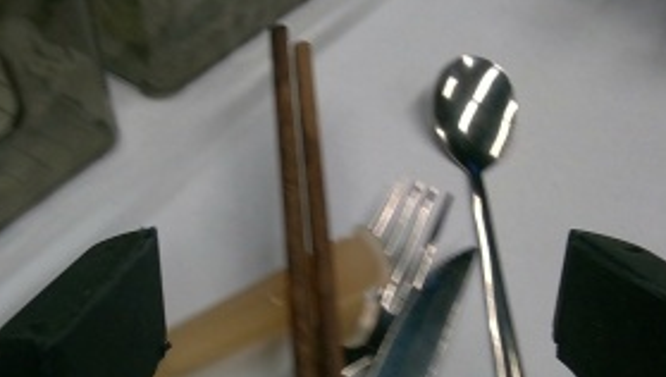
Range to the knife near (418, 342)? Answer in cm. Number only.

15.1

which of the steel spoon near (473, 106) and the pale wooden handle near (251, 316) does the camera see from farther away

steel spoon

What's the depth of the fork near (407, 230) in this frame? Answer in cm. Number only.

18.3

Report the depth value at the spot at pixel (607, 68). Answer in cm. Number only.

27.3

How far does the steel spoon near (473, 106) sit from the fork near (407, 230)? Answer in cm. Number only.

6.4

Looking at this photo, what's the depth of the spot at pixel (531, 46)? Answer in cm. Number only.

27.7

